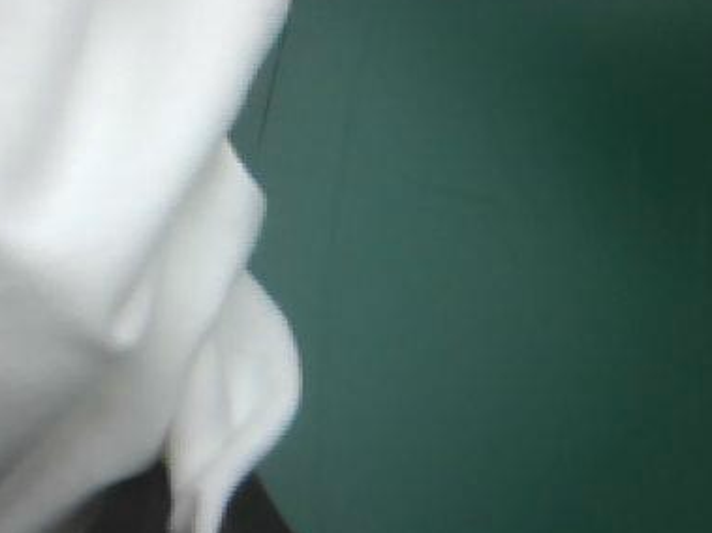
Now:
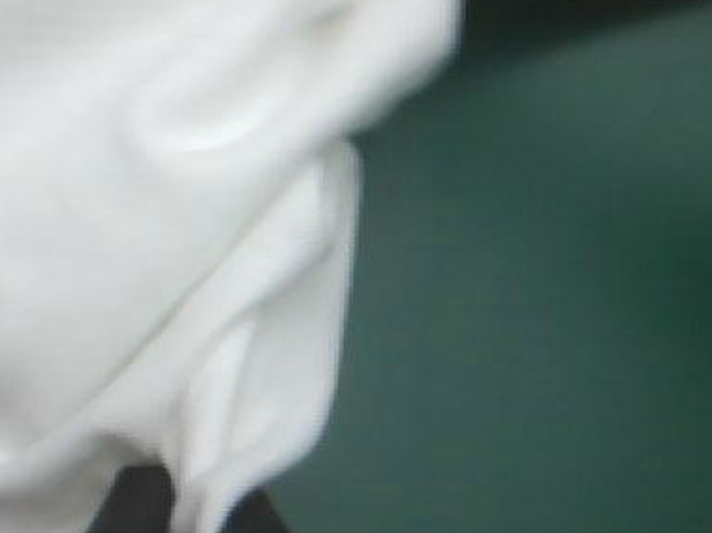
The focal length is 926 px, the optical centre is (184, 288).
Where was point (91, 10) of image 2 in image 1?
out of view
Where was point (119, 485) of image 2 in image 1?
on the gripper
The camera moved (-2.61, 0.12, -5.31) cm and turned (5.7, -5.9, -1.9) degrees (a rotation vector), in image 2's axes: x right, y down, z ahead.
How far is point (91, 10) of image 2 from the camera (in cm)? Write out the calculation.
Same point in image 1: out of view, so can't triangulate
Depth by eye ≈ 16.0 cm
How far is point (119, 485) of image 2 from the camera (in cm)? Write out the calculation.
Same point in image 1: it moves with the camera, so can't triangulate
Depth by eye ≈ 10.8 cm
